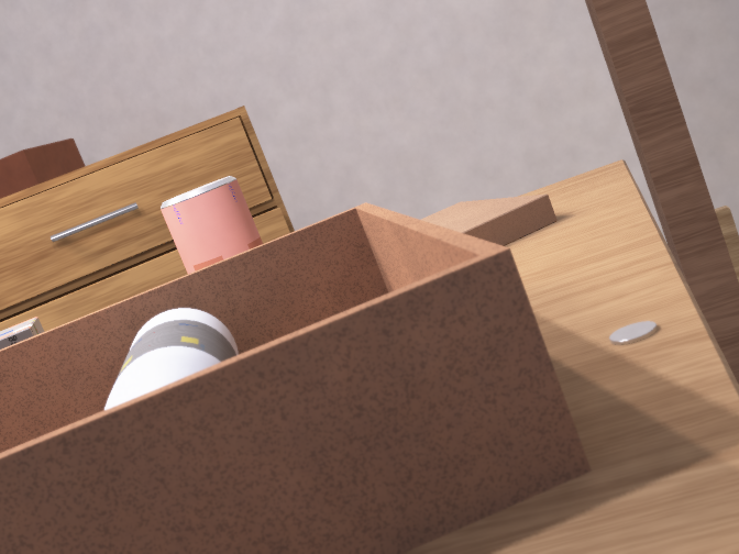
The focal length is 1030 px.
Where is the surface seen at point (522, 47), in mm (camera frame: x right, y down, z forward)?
(428, -639, 2870)

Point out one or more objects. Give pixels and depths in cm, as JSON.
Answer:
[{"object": "coin", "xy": [633, 333], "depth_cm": 42.6}]

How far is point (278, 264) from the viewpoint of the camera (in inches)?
23.28

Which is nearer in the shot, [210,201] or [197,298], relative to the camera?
[197,298]

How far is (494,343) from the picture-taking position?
310 millimetres

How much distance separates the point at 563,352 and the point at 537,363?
135 mm

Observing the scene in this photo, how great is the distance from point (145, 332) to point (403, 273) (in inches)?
5.31

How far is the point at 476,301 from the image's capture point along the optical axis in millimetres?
308

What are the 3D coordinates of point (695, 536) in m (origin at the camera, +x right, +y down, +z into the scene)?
(0.082, 0.066, 0.260)

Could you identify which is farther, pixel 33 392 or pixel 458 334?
pixel 33 392

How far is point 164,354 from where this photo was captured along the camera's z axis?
438 mm

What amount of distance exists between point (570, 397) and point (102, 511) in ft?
0.59

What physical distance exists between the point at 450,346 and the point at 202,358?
163 millimetres

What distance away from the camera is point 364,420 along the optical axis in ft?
1.01

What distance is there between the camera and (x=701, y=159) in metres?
2.77

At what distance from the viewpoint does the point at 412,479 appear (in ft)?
1.02

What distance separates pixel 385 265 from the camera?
1.852 feet

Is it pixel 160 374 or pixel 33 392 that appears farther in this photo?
pixel 33 392
